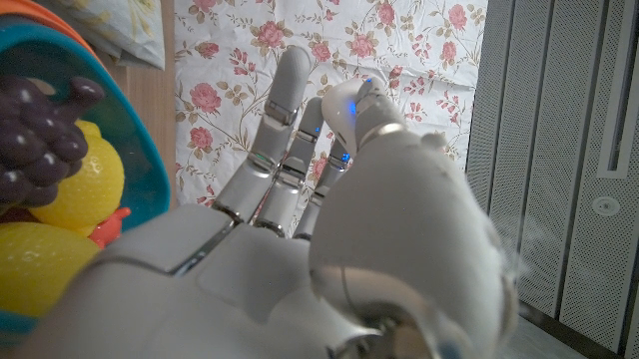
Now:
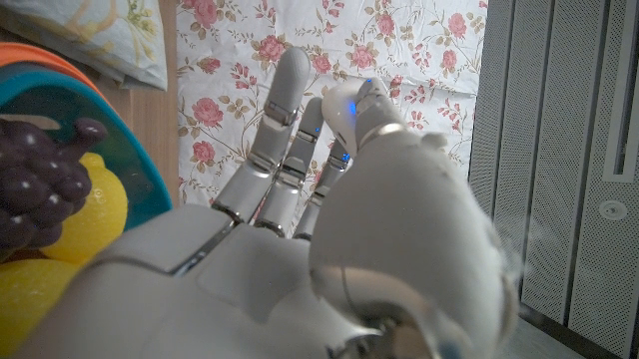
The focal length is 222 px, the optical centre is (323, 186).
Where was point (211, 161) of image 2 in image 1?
[208, 147]
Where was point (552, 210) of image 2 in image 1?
[547, 206]
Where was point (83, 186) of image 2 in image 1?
[79, 148]
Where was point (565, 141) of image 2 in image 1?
[561, 137]
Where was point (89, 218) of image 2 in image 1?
[85, 185]
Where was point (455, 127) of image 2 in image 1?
[453, 119]
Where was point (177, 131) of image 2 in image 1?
[174, 116]
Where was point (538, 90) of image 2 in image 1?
[536, 86]
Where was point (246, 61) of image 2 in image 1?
[245, 47]
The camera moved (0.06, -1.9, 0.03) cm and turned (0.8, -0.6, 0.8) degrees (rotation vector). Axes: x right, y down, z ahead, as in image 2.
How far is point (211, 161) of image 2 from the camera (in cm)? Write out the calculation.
Match in image 1: (208, 147)
Lens distortion: small
Without the rotation = (208, 147) rotated by (-0.8, 0.6, -0.8) degrees = (211, 152)
Parallax in y = 152 - 161 = -9 px, too small to triangulate
Estimated depth ~ 55.6 cm
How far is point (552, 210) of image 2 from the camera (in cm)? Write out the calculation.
Match in image 1: (547, 206)
Lens distortion: small
Without the rotation = (547, 206) rotated by (-0.8, 0.6, -0.8) degrees = (552, 206)
Parallax in y = 206 - 210 = -4 px, too small to triangulate
Estimated depth ~ 108.1 cm
